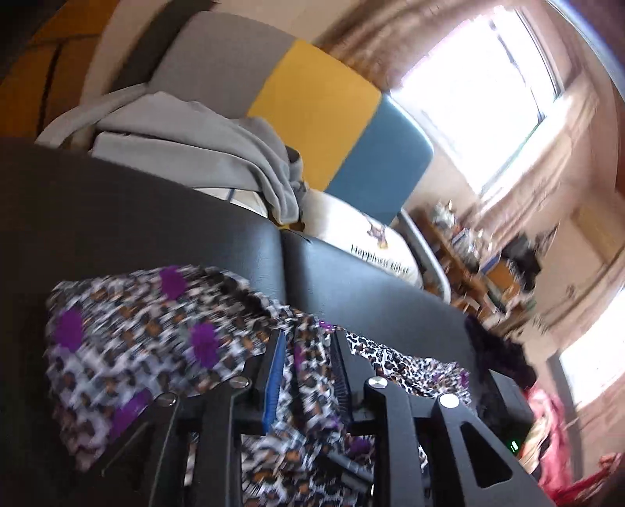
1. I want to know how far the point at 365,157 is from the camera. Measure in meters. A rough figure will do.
0.81 m
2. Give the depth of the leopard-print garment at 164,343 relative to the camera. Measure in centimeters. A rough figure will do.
15 cm
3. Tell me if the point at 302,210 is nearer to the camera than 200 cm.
yes
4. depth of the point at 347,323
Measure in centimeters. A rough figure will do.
30 cm
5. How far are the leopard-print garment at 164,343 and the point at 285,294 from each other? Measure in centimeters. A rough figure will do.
15 cm
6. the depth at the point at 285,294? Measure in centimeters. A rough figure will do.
28 cm
